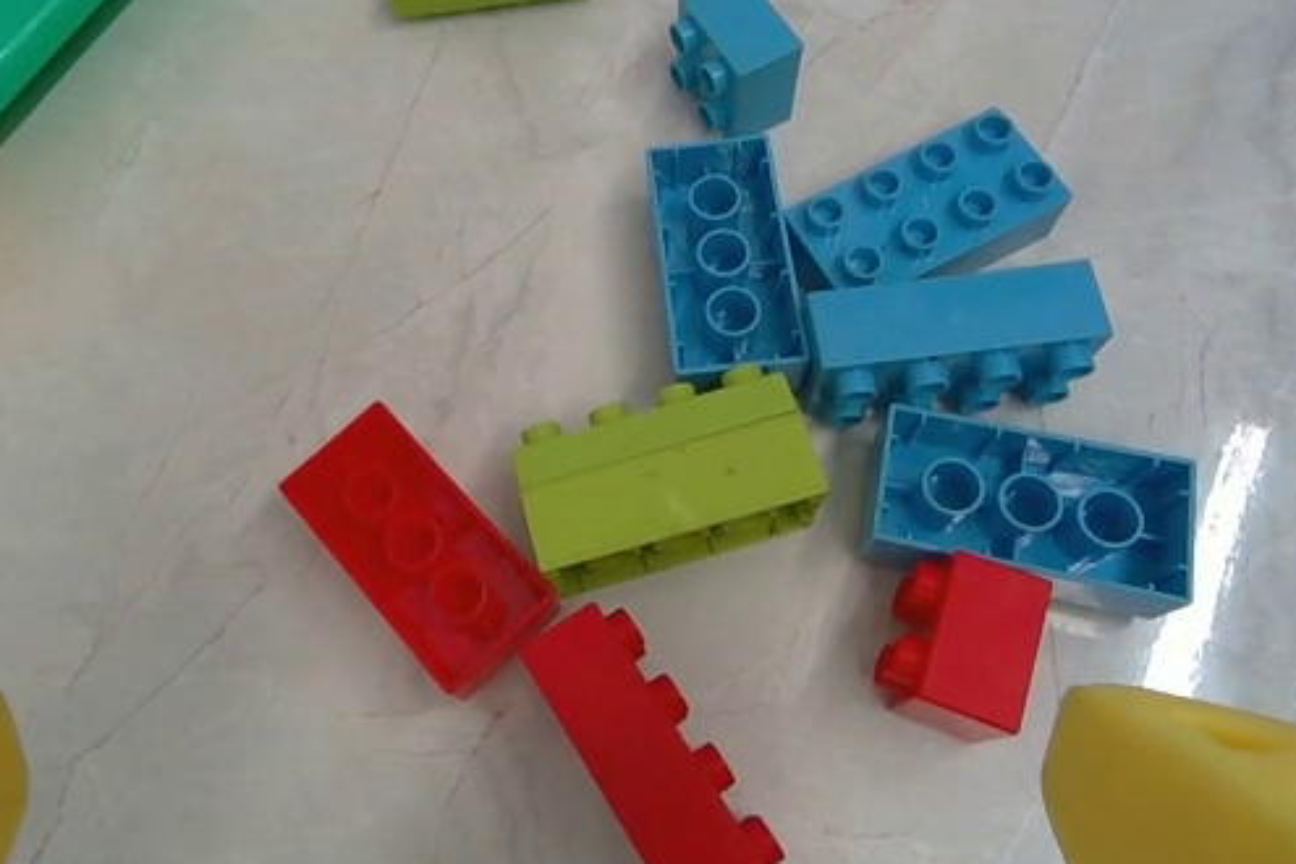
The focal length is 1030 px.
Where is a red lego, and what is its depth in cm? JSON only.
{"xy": [454, 587], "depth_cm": 23.1}
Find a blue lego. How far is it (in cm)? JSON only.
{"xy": [729, 278], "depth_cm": 24.9}
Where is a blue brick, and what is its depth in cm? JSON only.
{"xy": [734, 43], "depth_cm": 26.5}
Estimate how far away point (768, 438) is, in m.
0.22
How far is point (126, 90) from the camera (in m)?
0.33
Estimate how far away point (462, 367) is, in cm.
27.3
